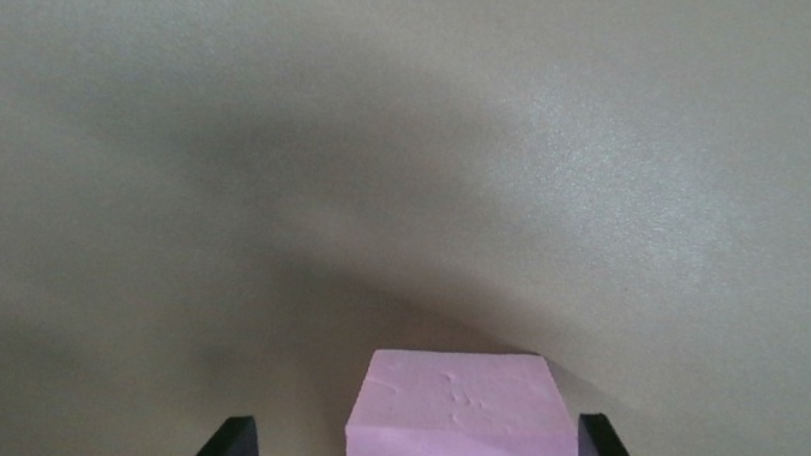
distance, fingertips to the pink block near 461,439: 2.7 centimetres
